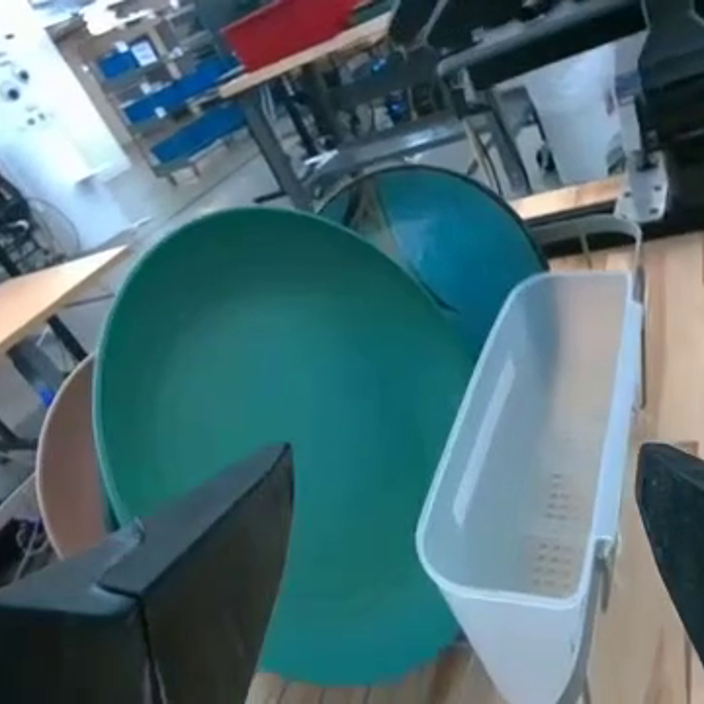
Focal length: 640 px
teleop check: sideways distance from claw to the dark teal plate at (280,341)? Answer: left 8.5 cm
How far away does the dark teal plate at (280,341) sit from the point where this was shot? Answer: about 35.9 cm
